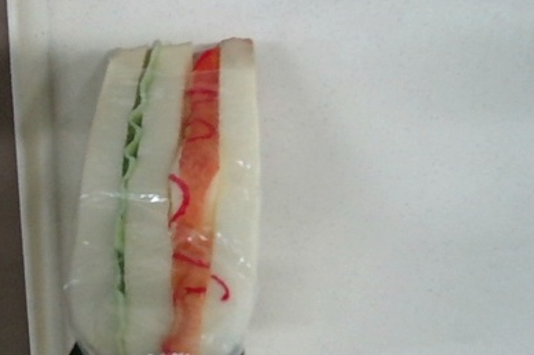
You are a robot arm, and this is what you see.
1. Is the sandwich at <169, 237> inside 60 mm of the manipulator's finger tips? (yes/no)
yes
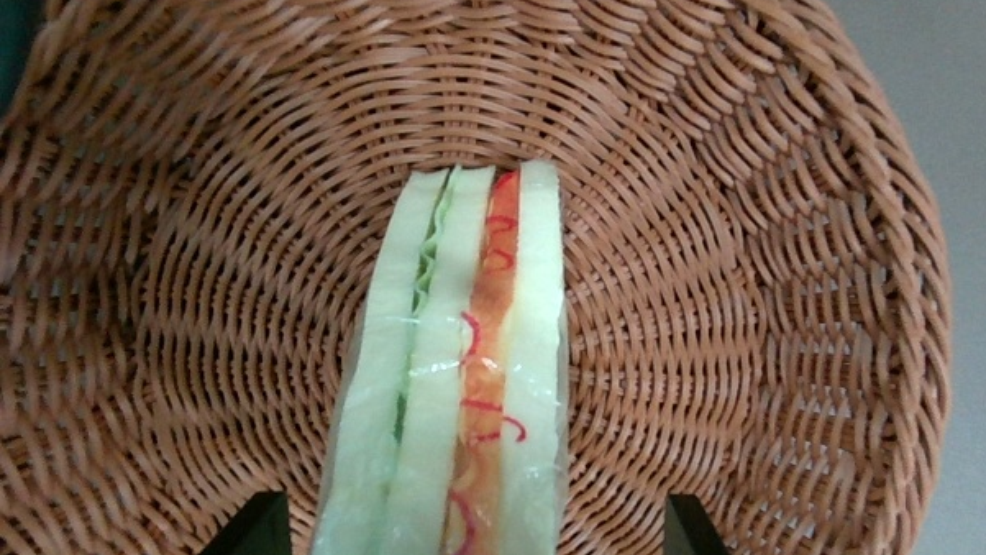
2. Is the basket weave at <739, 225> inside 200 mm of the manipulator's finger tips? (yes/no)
yes
